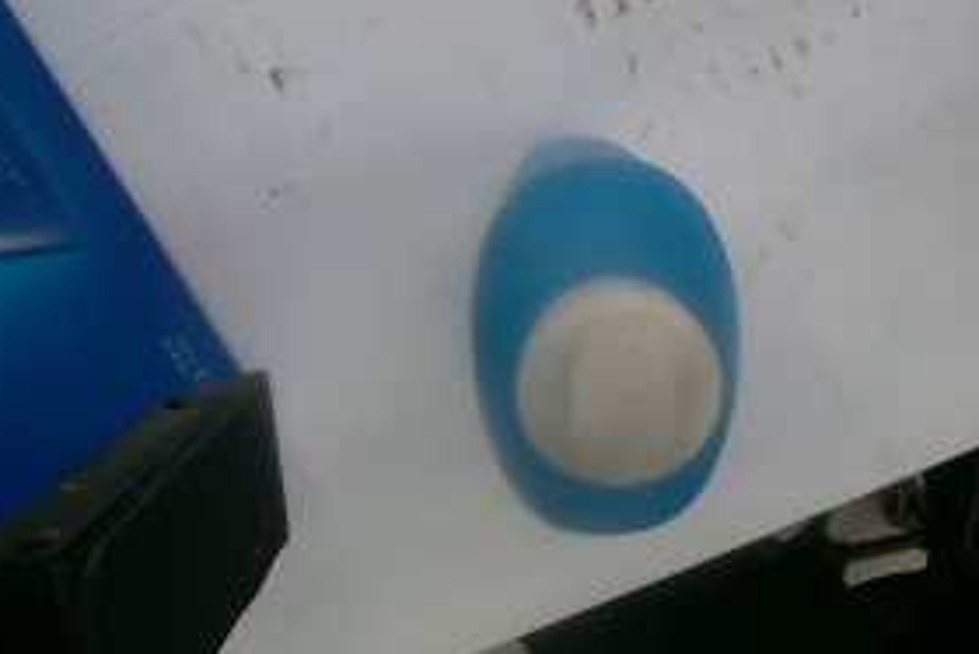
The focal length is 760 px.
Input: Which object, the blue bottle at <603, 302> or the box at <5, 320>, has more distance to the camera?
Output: box
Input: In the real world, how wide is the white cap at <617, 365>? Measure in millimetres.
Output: 31
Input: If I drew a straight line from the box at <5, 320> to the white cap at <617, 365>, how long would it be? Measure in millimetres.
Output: 182
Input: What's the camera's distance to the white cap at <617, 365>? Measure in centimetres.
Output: 11.2
